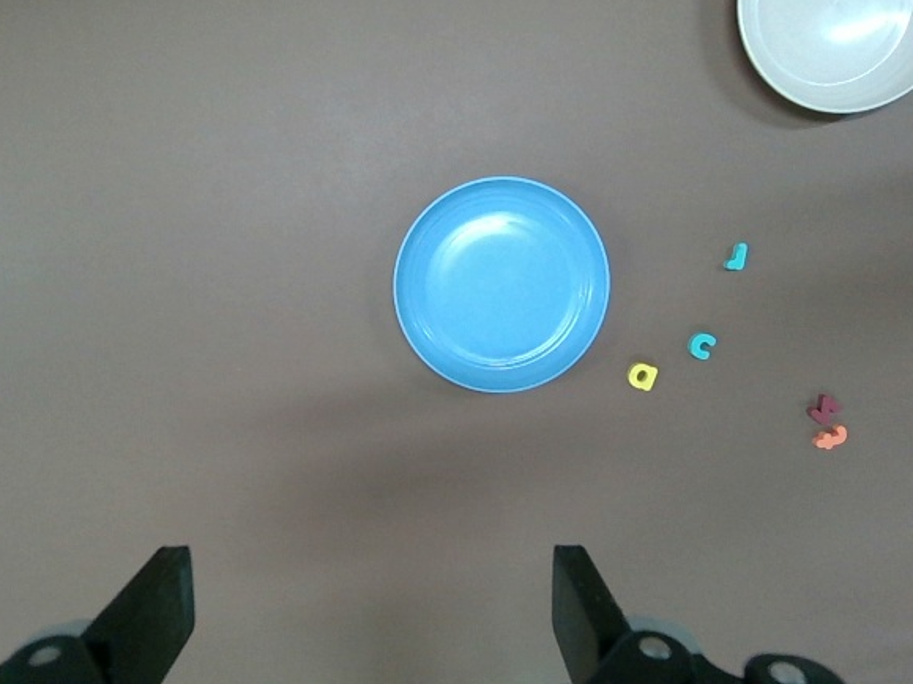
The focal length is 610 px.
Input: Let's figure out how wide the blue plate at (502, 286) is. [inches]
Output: 7.7 inches.
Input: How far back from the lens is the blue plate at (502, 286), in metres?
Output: 0.574 metres.
